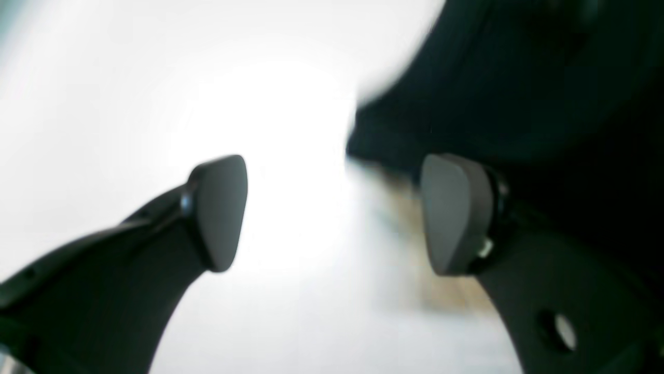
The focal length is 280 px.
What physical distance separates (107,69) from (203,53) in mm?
114

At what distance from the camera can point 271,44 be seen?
0.200 m

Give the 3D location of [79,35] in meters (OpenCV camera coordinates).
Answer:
(-0.258, -0.154, 0.276)

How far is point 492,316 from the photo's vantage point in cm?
14.7

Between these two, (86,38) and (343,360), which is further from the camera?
(86,38)

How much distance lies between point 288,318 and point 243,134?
0.132m

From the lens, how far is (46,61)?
0.295 metres

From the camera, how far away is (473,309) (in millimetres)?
151

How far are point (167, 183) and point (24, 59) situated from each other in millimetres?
276

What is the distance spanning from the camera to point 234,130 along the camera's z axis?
208mm

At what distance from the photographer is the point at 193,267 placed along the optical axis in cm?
7.7

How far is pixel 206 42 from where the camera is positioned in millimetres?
220

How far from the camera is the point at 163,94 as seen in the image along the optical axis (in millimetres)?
232

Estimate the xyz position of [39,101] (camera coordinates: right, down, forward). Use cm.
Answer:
(-32.0, -9.5, 29.6)

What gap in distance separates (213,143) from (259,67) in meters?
0.066

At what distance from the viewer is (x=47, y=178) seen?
286 millimetres

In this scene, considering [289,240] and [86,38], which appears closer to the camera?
[289,240]

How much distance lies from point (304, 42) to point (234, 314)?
197 millimetres

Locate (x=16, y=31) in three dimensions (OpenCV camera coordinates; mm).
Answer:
(-379, -186, 321)

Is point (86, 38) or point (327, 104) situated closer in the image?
point (327, 104)

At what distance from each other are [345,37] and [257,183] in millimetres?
114
